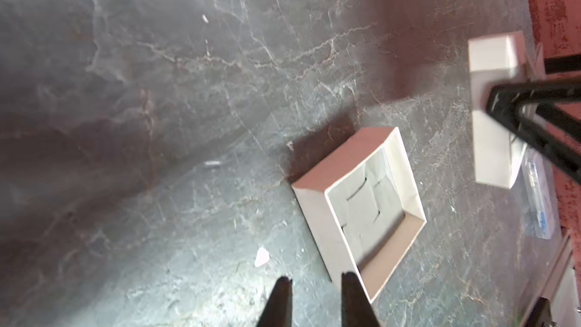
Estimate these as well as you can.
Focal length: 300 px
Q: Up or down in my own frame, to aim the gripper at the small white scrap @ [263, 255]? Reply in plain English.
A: The gripper should go down.
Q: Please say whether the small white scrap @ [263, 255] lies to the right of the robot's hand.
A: no
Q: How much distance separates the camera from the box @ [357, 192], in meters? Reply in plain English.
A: Estimated at 0.192 metres.
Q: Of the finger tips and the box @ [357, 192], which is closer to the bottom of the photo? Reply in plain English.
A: The finger tips are closer to the bottom edge than the box @ [357, 192].
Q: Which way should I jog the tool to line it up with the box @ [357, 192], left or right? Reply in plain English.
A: From what I can see, right.
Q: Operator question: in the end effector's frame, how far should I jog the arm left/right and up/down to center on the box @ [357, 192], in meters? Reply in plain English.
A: Move the gripper 0.026 metres right and 0.037 metres down.
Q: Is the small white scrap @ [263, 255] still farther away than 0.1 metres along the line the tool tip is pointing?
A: no
